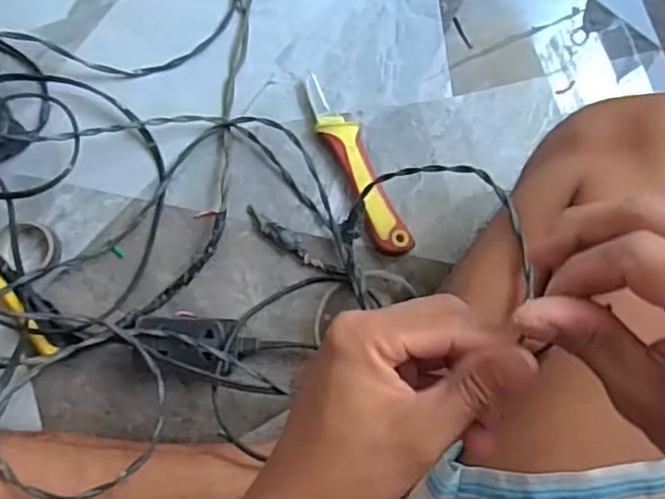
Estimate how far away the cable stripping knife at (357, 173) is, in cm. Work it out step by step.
Edge pixels: (309, 72), (402, 255)
Actual span across the line of sight ≈ 17.1 cm
Apparent span = √((402 - 309)² + (255 - 72)²) = 205 px
Focal length ≈ 650 px
Depth = focal length · actual span / apparent span = 650 · 17.1 / 205 = 54.2 cm
